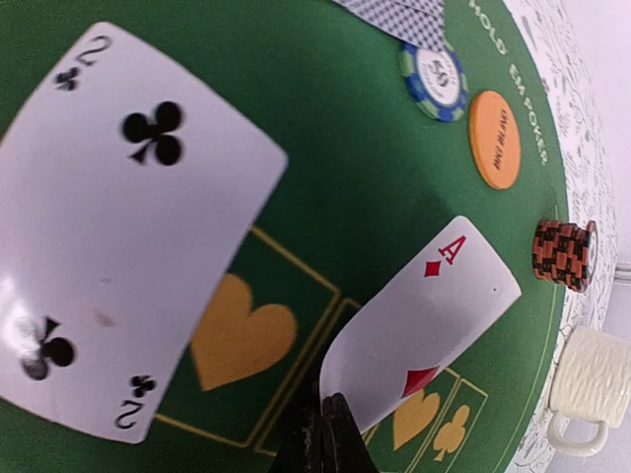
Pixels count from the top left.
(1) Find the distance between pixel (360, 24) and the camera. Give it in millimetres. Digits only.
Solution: 97
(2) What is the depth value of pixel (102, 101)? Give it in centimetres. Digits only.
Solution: 5.8
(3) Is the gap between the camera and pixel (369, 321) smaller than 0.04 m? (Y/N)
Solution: N
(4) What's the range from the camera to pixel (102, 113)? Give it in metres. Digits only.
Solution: 0.059
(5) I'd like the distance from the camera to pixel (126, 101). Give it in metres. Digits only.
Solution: 0.061
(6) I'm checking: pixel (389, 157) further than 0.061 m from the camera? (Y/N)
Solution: Y
